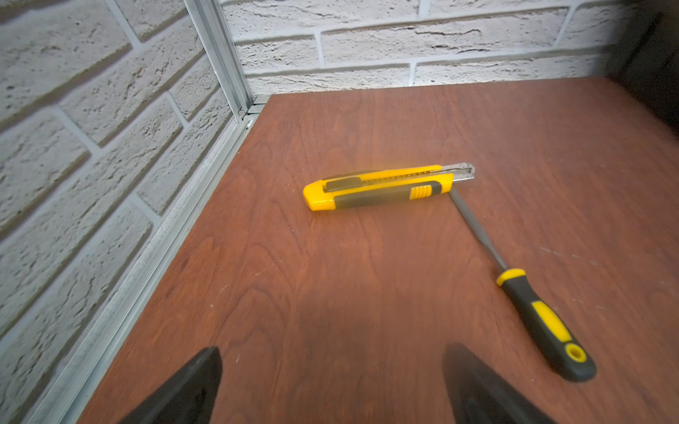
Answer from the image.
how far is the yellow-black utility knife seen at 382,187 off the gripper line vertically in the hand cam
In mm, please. 9mm up
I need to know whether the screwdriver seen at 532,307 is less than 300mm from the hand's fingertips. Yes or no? yes
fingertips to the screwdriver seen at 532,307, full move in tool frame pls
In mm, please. 120mm right, 24mm down, 42mm forward
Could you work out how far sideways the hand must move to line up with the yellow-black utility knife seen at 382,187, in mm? 44mm right
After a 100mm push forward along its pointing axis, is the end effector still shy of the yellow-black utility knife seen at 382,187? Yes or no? yes
